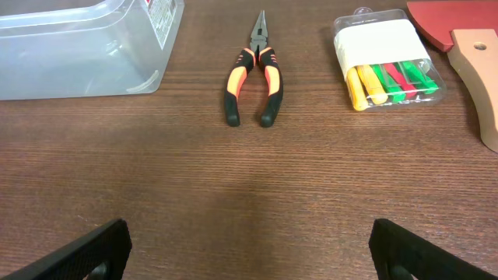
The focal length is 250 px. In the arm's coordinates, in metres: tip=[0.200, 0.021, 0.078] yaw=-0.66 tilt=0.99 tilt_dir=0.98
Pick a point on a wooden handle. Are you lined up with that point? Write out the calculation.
Wooden handle: pixel (472, 54)
Where the gripper would land if it went straight down: (260, 260)
Gap right in the picture ≈ 0.194 m
Gap up in the picture ≈ 0.162 m
Picture right, in the arm's axes = (cos(yaw), sin(yaw)) = (cos(-0.66), sin(-0.66)) = (0.790, -0.613)
Picture up, in the arm's axes = (-sin(yaw), cos(yaw)) = (0.613, 0.790)
Move = gap right × picture right + gap up × picture up = 0.194 × (0.790, -0.613) + 0.162 × (0.613, 0.790) = (0.253, 0.009) m
Goal = tip + move = (0.200, 0.021) + (0.253, 0.009) = (0.453, 0.030) m
Distance to move = √(0.253² + 0.009²) = 0.253 m
Lined up (within 0.02 m)? 0.253 ≥ 0.02, so no
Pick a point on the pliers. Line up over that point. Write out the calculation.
Pliers: pixel (260, 54)
Where the gripper would land if it went straight down: (260, 260)
Gap right in the picture ≈ 0.005 m
Gap up in the picture ≈ 0.186 m
Picture right, in the arm's axes = (cos(yaw), sin(yaw)) = (cos(-0.66), sin(-0.66)) = (0.790, -0.613)
Picture up, in the arm's axes = (-sin(yaw), cos(yaw)) = (0.613, 0.790)
Move = gap right × picture right + gap up × picture up = 0.005 × (0.790, -0.613) + 0.186 × (0.613, 0.790) = (0.118, 0.144) m
Goal = tip + move = (0.200, 0.021) + (0.118, 0.144) = (0.318, 0.165) m
Distance to move = √(0.118² + 0.144²) = 0.186 m
Lined up before moving (within 0.02 m)? 0.186 ≥ 0.02, so no
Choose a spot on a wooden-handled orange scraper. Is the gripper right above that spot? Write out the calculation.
Wooden-handled orange scraper: pixel (457, 23)
Where the gripper would land if it went straight down: (260, 260)
Gap right in the picture ≈ 0.200 m
Gap up in the picture ≈ 0.209 m
Picture right, in the arm's axes = (cos(yaw), sin(yaw)) = (cos(-0.66), sin(-0.66)) = (0.790, -0.613)
Picture up, in the arm's axes = (-sin(yaw), cos(yaw)) = (0.613, 0.790)
Move = gap right × picture right + gap up × picture up = 0.200 × (0.790, -0.613) + 0.209 × (0.613, 0.790) = (0.286, 0.043) m
Goal = tip + move = (0.200, 0.021) + (0.286, 0.043) = (0.486, 0.064) m
Distance to move = √(0.286² + 0.043²) = 0.289 m
Lined up (within 0.02 m)? 0.289 ≥ 0.02, so no
